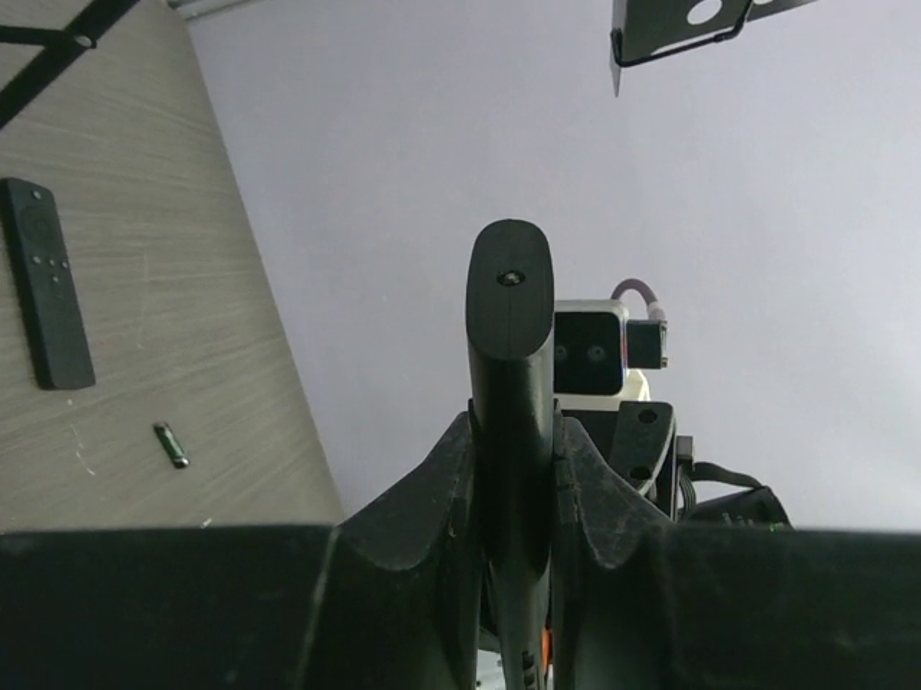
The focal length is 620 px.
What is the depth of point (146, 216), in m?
0.578
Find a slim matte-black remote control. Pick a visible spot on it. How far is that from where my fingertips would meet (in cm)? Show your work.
Where the fingertips would meet: pixel (510, 423), depth ≈ 14.9 cm
Slim matte-black remote control: pixel (42, 269), depth ≈ 42.9 cm
Forward = object depth − fingertip depth = 42.9 − 14.9 = 28.0 cm
Right of the fingertips ≈ -33.3 cm
Down from the fingertips ≈ -7.2 cm
Distance = √(forward² + right² + down²) = √(28.0² + (-33.3)² + (-7.2)²) = 44.1 cm
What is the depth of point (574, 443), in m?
0.120
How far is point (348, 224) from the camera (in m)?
0.807
